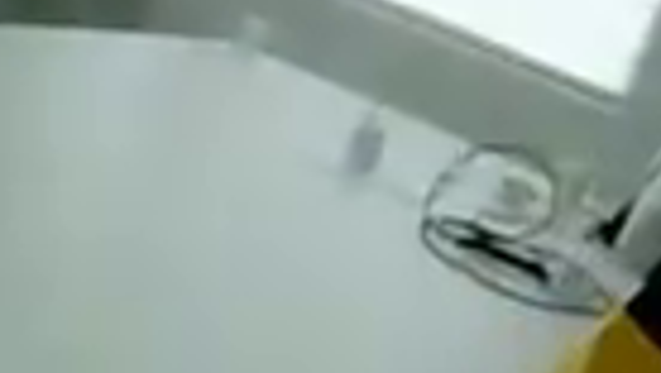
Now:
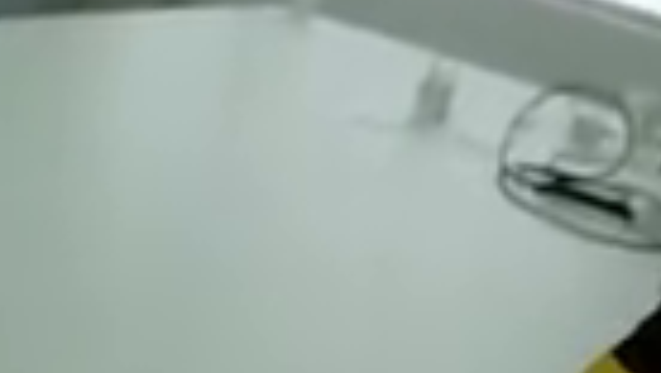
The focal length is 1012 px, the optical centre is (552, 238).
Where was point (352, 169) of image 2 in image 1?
[281, 205]
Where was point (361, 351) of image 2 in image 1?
out of view
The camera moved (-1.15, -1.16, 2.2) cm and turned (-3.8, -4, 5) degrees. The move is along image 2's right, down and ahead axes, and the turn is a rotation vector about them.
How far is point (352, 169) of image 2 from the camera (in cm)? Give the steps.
Match in image 1: (281, 205)
Lens distortion: too large to triangulate
Estimated depth ≈ 115.4 cm
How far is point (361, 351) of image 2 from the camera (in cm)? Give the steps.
Match in image 1: out of view, so can't triangulate
Estimated depth ≈ 72.6 cm
